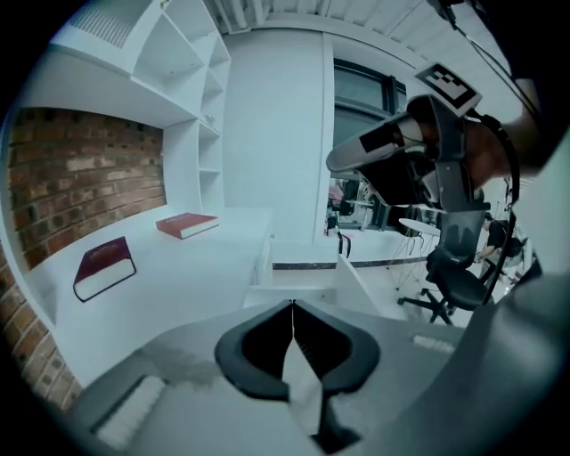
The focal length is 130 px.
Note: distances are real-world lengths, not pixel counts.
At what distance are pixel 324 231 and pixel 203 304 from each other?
132.7cm

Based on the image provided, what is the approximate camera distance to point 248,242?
39.1 cm

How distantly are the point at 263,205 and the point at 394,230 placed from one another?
1.875 metres

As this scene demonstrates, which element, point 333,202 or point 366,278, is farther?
point 333,202

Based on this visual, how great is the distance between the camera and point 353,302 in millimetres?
284

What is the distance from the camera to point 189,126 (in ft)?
1.506

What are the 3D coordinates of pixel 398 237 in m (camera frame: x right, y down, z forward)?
(1.427, 0.088, 1.478)

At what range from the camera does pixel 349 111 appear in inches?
45.60

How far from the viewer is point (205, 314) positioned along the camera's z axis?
157 mm

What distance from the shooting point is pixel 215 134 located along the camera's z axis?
0.674 m

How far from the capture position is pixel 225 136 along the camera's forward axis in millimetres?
951

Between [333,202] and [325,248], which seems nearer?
[325,248]

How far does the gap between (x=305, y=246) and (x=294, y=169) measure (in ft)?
2.485

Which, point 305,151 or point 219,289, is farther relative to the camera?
point 305,151

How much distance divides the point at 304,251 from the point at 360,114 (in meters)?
1.733

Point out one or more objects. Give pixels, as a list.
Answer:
- black office chair [458, 276]

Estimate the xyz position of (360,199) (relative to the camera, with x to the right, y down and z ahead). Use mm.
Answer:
(957, -428, 1672)

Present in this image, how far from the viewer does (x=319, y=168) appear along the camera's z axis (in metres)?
1.115
